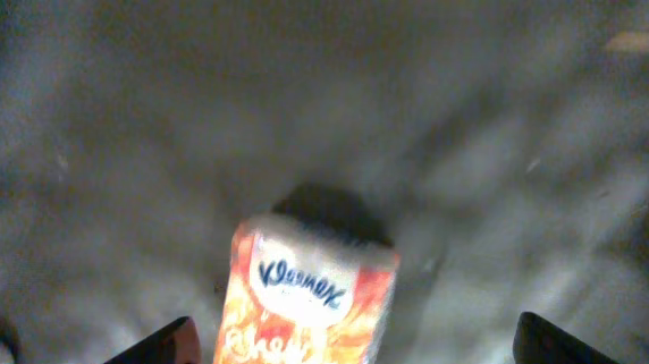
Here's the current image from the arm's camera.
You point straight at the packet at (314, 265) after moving 0.5 inches to the left and 0.2 inches up.
